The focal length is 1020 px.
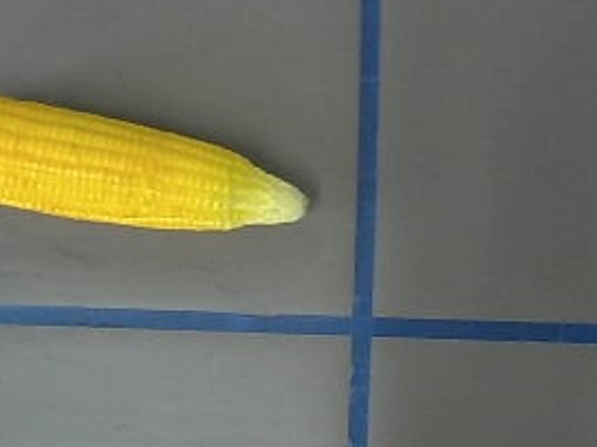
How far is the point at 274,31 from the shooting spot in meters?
0.511

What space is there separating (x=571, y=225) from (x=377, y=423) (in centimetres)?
13.6

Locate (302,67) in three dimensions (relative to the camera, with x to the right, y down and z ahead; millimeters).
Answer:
(2, -76, 509)

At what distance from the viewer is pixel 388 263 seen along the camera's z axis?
50.3 cm

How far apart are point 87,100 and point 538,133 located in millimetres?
223

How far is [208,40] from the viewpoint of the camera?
20.17 inches

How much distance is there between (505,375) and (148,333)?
0.179 metres

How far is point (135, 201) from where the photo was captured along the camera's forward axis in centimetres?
47.0

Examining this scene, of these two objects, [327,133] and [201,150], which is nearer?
[201,150]

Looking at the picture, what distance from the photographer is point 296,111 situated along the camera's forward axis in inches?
20.03

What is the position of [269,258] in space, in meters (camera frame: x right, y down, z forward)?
(-0.014, 0.018, 0.506)

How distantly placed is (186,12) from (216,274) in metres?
0.129

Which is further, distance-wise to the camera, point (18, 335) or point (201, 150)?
point (18, 335)

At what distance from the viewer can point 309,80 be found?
50.9 cm

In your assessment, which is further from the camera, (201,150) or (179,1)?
(179,1)

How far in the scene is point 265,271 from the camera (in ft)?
1.660

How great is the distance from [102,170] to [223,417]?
0.136 metres

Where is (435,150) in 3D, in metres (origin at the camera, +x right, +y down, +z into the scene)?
(0.067, -0.035, 0.504)

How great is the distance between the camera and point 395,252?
1.651ft

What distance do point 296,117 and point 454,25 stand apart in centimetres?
8.9

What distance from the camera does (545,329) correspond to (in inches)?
19.59
